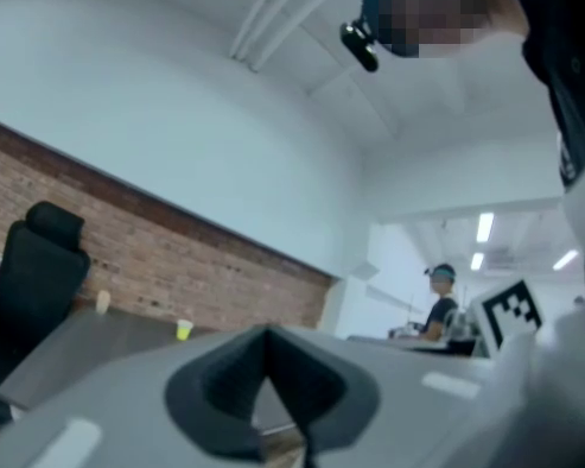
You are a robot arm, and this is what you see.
the surface at (212, 115) depth from viewpoint: 0.928 metres
Euclidean the surface at (230, 276)–the surface at (312, 193): 0.921 metres
depth at the surface at (350, 160): 1.980 metres
the surface at (156, 248) to the surface at (350, 160) dist: 2.056 metres
the surface at (362, 328) observed depth: 2.287 metres
distance from the surface at (362, 328) to the surface at (209, 269): 2.245 metres
